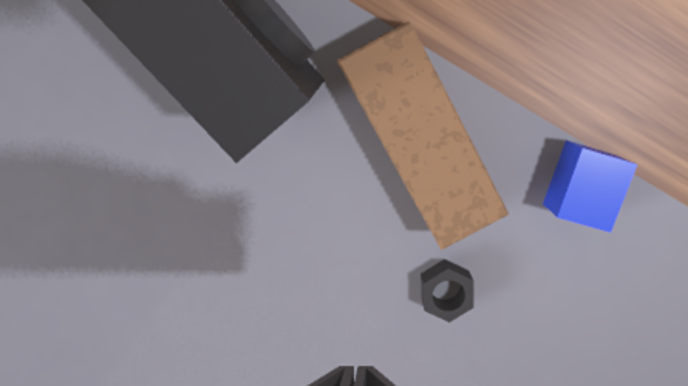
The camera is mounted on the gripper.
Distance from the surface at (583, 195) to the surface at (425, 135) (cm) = 6.2
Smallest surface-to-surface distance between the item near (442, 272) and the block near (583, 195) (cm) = 3.9
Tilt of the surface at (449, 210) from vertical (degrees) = 90
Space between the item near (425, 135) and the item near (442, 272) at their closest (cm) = 1.2
